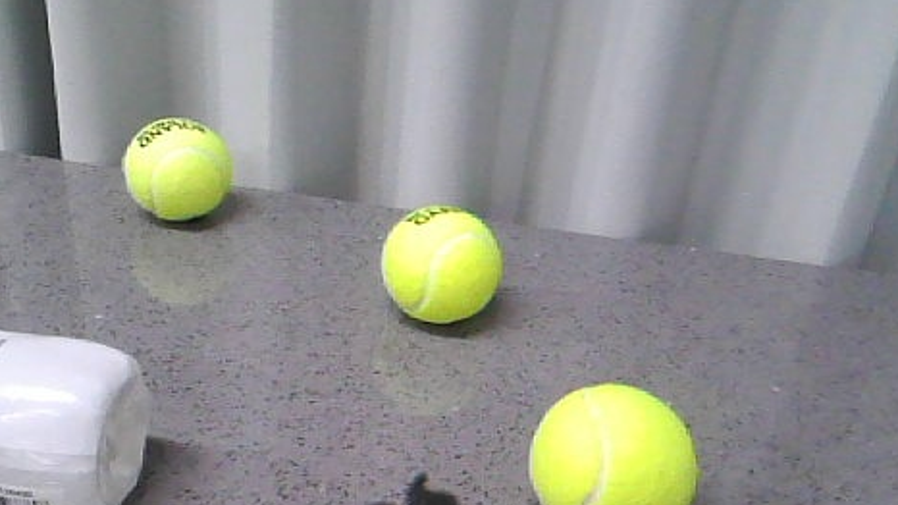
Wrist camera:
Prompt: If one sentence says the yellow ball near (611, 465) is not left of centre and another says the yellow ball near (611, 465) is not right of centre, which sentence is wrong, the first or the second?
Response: the second

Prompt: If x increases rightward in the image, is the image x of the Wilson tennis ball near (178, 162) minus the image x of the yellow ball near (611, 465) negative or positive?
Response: negative

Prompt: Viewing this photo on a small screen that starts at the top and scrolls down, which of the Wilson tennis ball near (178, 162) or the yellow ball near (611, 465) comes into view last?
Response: the yellow ball

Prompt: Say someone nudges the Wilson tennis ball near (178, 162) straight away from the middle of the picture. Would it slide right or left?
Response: left

